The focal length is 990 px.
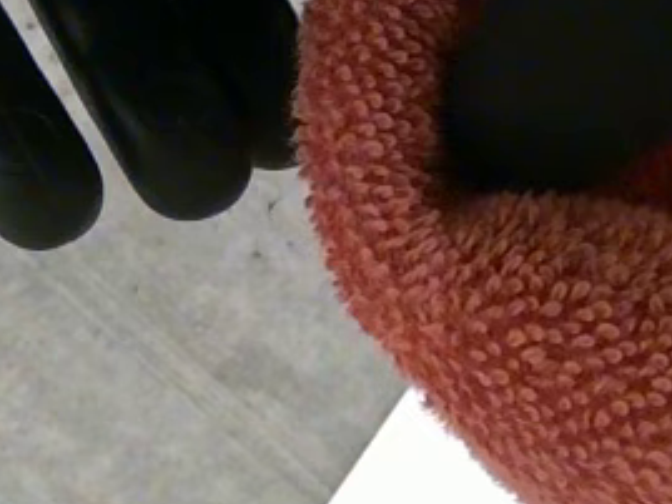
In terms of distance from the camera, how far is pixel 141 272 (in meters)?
0.685

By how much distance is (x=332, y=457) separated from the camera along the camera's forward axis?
2.348 ft

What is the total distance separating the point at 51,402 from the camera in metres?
0.644

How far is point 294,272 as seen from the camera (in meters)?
0.731

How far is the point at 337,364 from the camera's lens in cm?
73.1

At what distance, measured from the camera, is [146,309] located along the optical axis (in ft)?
2.234

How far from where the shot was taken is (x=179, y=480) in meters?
0.669

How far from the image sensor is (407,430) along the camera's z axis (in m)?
0.686

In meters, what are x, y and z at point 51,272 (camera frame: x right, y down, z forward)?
(-0.192, 0.013, 0.659)

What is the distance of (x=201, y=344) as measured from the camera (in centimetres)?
69.2
